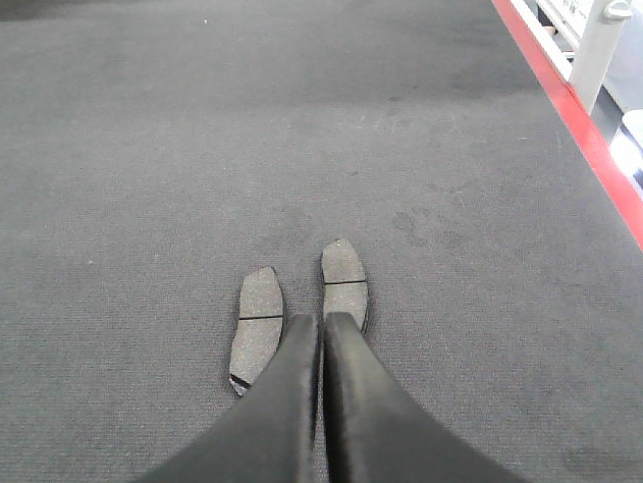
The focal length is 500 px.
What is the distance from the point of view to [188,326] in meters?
0.380

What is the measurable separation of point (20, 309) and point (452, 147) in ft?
1.384

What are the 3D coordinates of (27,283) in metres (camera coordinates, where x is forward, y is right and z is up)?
(0.413, -0.240, -0.034)

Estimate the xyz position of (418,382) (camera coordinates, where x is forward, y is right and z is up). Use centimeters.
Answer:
(34.3, 6.5, -9.5)

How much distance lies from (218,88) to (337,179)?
23.5 centimetres

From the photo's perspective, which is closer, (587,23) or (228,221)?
(228,221)

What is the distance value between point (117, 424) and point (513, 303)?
29.0 centimetres

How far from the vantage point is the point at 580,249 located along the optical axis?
0.421 m

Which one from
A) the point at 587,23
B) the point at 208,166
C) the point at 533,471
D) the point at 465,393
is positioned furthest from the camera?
the point at 587,23

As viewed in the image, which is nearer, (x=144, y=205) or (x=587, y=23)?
(x=144, y=205)

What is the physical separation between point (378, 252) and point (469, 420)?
15.2cm

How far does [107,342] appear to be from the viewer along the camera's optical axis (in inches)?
14.65

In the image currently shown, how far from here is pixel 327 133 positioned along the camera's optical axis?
1.805 feet

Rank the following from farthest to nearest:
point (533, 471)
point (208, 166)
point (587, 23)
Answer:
point (587, 23) > point (208, 166) > point (533, 471)

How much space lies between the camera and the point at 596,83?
1.996ft

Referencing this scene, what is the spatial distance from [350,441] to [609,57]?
25.56 inches

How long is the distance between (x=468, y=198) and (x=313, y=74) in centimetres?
28.7

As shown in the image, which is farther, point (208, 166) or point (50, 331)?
point (208, 166)

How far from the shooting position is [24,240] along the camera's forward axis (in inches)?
17.60

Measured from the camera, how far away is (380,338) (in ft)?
1.206

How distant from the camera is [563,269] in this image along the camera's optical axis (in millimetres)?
406

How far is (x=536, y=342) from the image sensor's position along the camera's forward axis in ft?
1.185

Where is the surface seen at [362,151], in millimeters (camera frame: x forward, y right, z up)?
(526, 43, 95)
